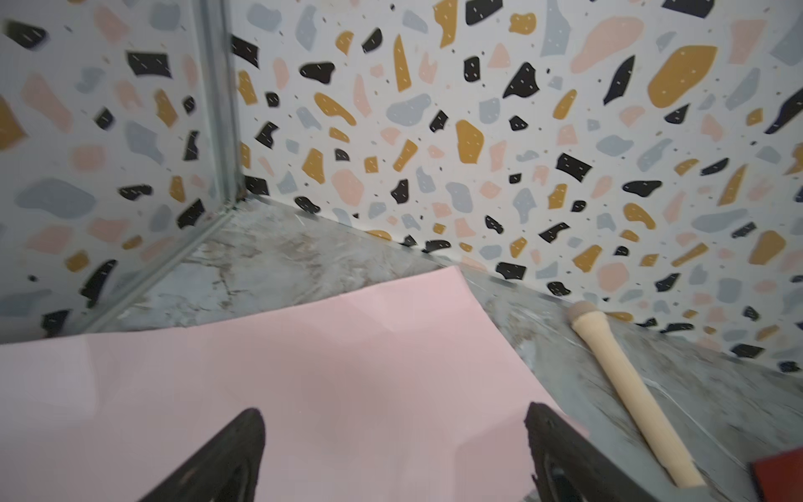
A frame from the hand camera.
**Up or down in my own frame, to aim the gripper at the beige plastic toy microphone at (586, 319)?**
down

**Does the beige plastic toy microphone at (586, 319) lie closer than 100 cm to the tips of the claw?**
yes

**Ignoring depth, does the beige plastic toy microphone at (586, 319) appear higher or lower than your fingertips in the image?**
higher

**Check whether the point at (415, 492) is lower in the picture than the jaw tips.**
yes

